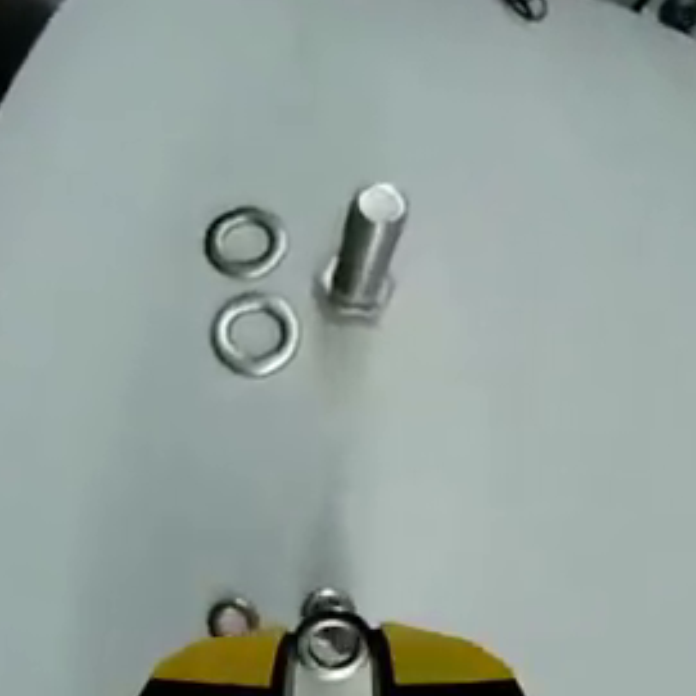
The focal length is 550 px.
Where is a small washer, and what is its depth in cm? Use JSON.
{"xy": [245, 217], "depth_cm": 23.9}
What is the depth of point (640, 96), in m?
0.306
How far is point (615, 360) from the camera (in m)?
0.237
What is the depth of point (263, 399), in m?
0.217
